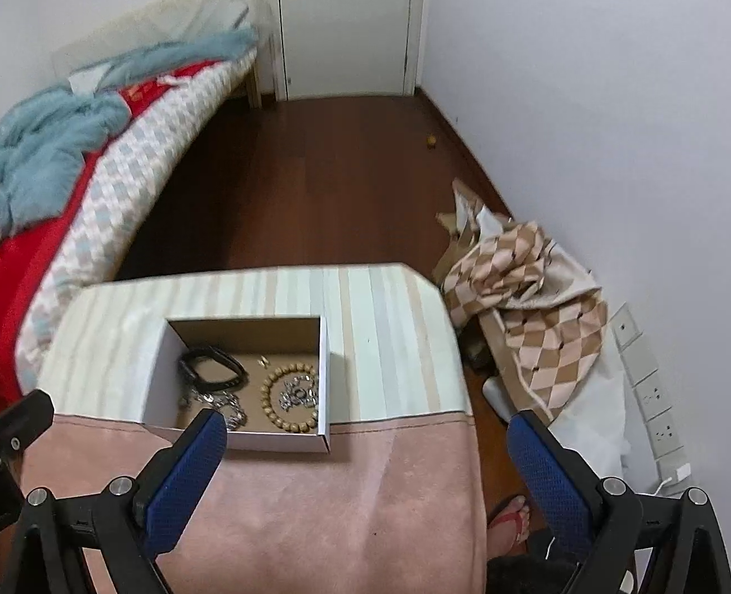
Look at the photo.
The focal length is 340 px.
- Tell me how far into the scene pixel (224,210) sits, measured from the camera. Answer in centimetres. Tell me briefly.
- I'd say 123.8 cm.
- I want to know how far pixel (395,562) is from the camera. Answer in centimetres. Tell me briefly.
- The depth is 24.9 cm.
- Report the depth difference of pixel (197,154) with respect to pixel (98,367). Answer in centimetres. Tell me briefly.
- Pixel (197,154) sits 117.9 cm further back.
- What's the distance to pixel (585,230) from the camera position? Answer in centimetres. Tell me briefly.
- Roughly 75.2 cm from the viewpoint.
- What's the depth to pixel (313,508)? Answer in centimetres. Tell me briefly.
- About 28.0 cm.
